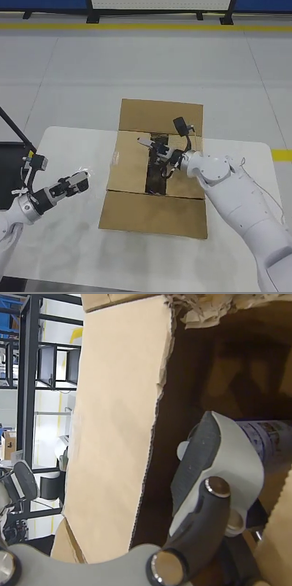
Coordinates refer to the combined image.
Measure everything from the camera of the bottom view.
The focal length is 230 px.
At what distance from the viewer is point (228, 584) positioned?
0.300ft

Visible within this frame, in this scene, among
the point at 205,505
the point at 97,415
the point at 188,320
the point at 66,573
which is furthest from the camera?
the point at 97,415

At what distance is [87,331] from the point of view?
186 mm

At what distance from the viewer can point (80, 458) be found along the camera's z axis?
22.7 centimetres

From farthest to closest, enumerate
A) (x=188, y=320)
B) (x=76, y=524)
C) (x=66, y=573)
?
(x=76, y=524), (x=188, y=320), (x=66, y=573)

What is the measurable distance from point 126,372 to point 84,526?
0.529 ft

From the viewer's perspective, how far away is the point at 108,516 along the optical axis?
7.57 inches

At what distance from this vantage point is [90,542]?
0.223 m

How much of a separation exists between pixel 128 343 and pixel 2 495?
305mm

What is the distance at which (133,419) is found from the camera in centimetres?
15.2

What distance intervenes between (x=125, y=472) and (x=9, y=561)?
0.112m

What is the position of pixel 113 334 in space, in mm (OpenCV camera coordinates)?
(-23, -74, 155)

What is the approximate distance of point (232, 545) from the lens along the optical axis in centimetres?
9.4

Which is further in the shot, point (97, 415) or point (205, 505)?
point (97, 415)

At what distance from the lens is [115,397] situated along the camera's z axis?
0.542 ft

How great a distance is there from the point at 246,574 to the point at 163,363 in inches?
3.71

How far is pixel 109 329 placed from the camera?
0.158 meters

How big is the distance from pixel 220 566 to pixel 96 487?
0.427 ft

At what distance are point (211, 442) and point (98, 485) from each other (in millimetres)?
131

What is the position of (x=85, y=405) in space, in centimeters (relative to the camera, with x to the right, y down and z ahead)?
(-5.8, -2.9, 20.6)

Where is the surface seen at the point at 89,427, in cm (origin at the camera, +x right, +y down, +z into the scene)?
(-5.2, -0.8, 20.3)
